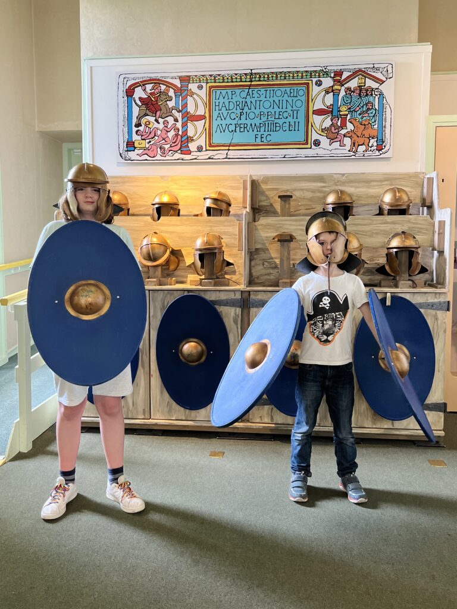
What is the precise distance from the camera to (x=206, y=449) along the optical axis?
2965 mm

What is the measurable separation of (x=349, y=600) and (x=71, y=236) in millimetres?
1577

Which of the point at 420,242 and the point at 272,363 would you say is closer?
the point at 272,363

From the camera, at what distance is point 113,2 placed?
3.83m

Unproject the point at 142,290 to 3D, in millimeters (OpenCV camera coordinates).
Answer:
(-339, -55, 2066)

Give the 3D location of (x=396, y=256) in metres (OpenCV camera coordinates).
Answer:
(1.00, -0.29, 3.13)

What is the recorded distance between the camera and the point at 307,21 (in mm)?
3664

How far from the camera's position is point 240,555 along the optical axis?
1926mm

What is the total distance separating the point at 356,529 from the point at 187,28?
3.45m

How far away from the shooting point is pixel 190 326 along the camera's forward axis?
3.13m

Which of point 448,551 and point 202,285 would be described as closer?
point 448,551

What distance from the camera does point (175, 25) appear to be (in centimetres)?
379

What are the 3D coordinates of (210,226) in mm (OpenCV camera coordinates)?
(-115, -496, 3322)

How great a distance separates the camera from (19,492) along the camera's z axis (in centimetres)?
241

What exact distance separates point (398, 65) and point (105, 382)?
2.91 metres

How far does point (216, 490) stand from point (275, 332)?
90cm

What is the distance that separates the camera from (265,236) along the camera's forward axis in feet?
10.8

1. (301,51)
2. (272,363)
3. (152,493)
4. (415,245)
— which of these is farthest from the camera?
(301,51)

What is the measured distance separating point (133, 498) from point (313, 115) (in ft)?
9.00

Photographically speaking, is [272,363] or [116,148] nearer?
[272,363]

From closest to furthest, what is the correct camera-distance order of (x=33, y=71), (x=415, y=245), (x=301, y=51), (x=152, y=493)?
(x=152, y=493) → (x=415, y=245) → (x=301, y=51) → (x=33, y=71)

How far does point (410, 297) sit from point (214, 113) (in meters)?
1.88

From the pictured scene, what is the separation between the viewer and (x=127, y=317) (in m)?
2.03
